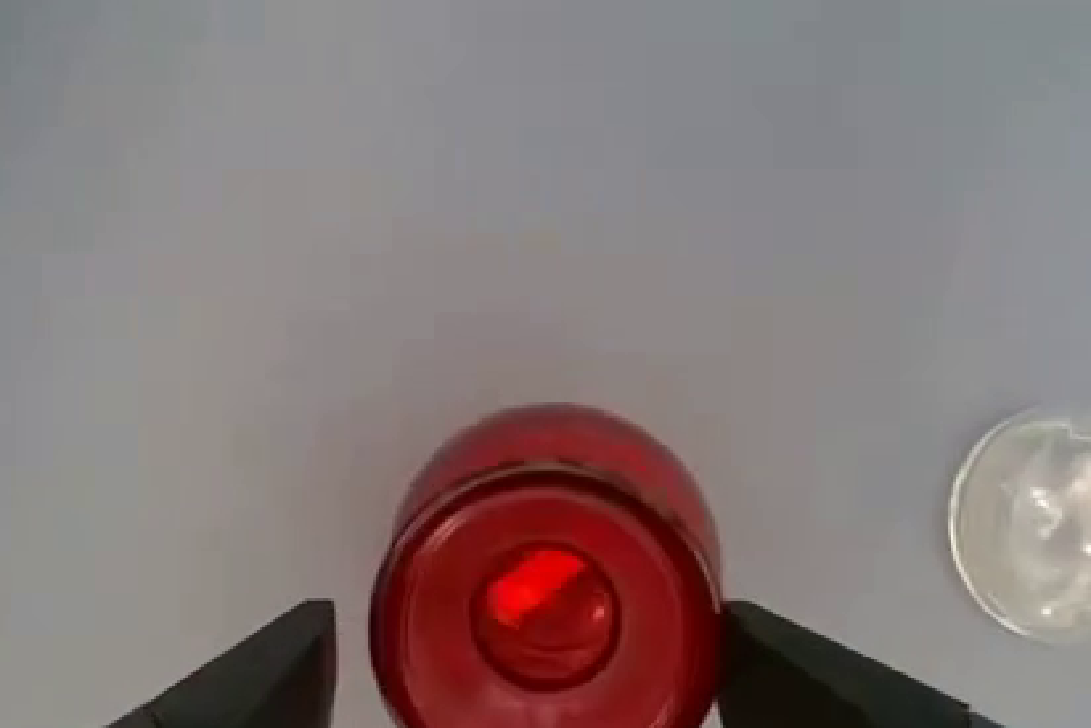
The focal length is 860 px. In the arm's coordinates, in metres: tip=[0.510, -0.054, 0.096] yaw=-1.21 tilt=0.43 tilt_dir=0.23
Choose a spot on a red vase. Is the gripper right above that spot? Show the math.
Red vase: pixel (549, 596)
Going straight down, the gripper lands at: (521, 634)
Error right in the picture ≈ 0.001 m
Error up in the picture ≈ 0.006 m
Picture right, in the arm's axes = (cos(yaw), sin(yaw)) = (cos(-1.21), sin(-1.21)) = (0.353, -0.936)
Picture up, in the arm's axes = (-sin(yaw), cos(yaw)) = (0.936, 0.353)
Move = error right × picture right + error up × picture up = 0.001 × (0.353, -0.936) + 0.006 × (0.936, 0.353) = (0.006, 0.001) m
New position = tip + move = (0.510, -0.054) + (0.006, 0.001) = (0.516, -0.053) m
Distance to move = √(0.006² + 0.001²) = 0.006 m
Lined up (within 0.02 m)? 0.006 < 0.02, so yes
